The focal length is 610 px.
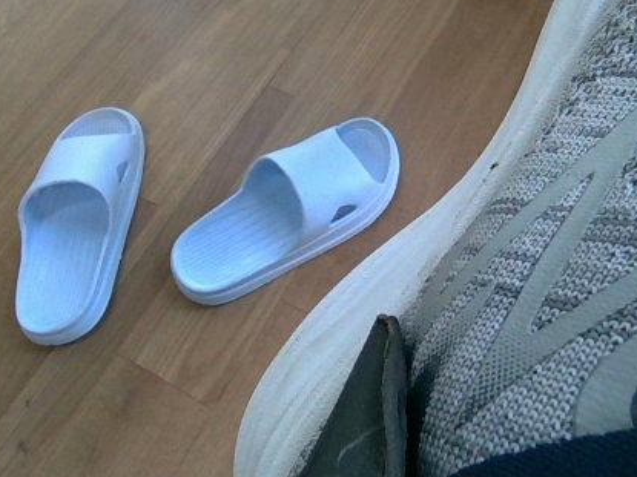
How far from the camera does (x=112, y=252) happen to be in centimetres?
57.4

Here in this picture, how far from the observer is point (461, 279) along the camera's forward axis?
89 mm

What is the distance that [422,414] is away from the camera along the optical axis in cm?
7.6

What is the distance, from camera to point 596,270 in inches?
2.76

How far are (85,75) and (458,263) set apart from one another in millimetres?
708

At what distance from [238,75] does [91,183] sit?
8.37 inches

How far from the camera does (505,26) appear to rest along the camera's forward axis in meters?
0.674

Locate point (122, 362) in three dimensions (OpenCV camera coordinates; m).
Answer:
(-0.168, 0.106, 0.542)

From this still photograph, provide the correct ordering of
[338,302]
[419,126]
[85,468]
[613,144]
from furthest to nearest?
[419,126] → [85,468] → [338,302] → [613,144]

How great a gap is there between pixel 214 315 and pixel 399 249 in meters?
0.423

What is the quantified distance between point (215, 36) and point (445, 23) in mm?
270

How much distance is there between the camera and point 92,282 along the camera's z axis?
1.805ft

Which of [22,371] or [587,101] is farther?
[22,371]

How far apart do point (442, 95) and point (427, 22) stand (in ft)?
0.371

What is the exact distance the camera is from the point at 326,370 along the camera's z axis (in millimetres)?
119

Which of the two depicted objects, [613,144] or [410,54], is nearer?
[613,144]

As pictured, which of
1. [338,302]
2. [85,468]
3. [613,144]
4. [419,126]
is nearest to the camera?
[613,144]

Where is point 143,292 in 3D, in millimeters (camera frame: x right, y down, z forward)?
(-159, 48, 571)

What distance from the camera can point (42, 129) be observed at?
26.73 inches

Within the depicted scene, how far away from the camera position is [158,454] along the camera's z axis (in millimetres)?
503

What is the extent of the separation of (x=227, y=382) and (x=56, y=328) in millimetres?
154

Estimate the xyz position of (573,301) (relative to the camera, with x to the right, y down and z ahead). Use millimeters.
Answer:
(29, 7, 69)

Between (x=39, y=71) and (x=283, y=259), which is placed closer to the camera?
(x=283, y=259)
